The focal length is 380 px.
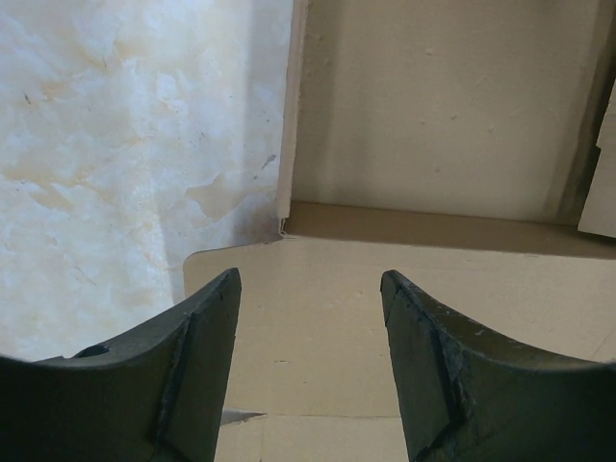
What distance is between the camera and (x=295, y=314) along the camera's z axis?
23.8 cm

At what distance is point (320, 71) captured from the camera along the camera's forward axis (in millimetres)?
251

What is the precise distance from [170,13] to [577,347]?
1.174 feet

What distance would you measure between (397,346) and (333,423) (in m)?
0.227

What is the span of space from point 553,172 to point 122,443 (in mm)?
316

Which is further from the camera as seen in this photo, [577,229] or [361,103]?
[577,229]

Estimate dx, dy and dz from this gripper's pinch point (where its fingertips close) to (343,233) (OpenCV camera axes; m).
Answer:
(0.017, -0.018, 0.078)

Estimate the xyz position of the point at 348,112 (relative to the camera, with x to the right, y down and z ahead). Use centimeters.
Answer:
(2.5, -8.3, 25.9)

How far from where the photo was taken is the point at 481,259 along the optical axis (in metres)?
0.234

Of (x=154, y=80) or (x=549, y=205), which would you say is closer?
(x=154, y=80)

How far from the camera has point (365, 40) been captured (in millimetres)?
248

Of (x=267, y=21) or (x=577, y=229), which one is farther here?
(x=577, y=229)

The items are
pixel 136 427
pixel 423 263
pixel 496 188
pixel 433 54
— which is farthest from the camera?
pixel 496 188

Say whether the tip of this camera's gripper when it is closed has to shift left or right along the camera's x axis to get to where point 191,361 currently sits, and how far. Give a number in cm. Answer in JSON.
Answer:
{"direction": "left", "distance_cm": 3.0}

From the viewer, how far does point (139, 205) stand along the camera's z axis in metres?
0.265

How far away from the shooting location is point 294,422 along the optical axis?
0.311 metres

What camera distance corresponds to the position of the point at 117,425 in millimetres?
60

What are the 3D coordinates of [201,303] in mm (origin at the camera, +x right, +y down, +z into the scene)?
(-32, 20, 106)

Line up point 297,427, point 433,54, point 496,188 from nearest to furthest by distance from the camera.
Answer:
point 433,54 < point 496,188 < point 297,427

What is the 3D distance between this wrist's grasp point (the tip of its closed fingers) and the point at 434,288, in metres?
0.116

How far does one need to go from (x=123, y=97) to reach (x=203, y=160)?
64 millimetres

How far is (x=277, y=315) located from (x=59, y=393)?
0.192 meters

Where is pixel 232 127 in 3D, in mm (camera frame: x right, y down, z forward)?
(-55, -71, 256)

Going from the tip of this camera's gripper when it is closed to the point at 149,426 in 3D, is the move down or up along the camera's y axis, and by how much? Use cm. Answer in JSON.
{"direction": "down", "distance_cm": 1.7}

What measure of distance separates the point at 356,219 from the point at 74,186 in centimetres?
19.6

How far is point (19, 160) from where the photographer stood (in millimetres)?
252

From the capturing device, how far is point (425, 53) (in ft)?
0.830
